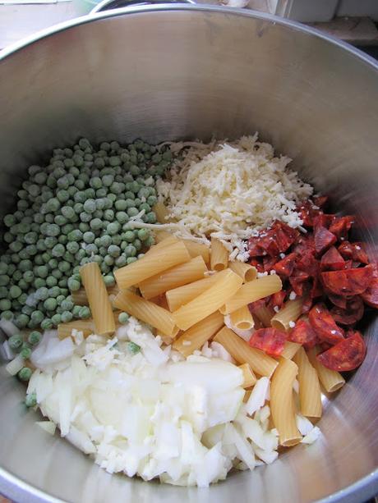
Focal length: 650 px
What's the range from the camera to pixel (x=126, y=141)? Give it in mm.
404
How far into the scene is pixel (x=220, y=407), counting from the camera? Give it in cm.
31.9
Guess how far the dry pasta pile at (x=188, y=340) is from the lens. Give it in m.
0.339
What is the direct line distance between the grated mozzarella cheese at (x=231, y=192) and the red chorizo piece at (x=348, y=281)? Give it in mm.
83
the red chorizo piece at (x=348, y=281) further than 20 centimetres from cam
Yes
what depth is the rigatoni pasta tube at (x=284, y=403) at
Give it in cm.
32.7
